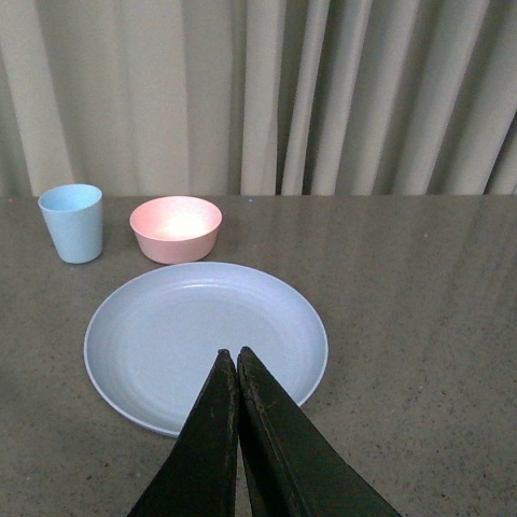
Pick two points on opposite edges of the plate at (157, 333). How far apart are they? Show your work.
Actual span ≈ 21.9 cm
Edge pixels: (87, 371), (318, 315)
Span in the image = √((318 − 87)² + (371 − 315)²) = 238 px
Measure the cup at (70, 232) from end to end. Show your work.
Actual span ≈ 10.1 cm
Edge pixels: (70, 184), (70, 262)
Span in the image = 262 − 184 = 78 px
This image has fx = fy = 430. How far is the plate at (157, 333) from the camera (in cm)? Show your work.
Distance from the camera = focal length × actual span ÷ span in the image = 430 × 21.9 ÷ 238 = 39.6 cm
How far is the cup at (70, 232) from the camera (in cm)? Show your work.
Distance from the camera = focal length × actual span ÷ span in the image = 430 × 10.1 ÷ 78 = 55.7 cm
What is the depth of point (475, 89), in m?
0.63
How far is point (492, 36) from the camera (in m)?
0.59
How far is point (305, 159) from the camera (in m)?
0.70
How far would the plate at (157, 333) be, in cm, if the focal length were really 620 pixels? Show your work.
Distance from the camera = focal length × actual span ÷ span in the image = 620 × 21.9 ÷ 238 = 57.1 cm
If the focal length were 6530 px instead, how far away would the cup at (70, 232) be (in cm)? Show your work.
Distance from the camera = focal length × actual span ÷ span in the image = 6530 × 10.1 ÷ 78 = 845.6 cm
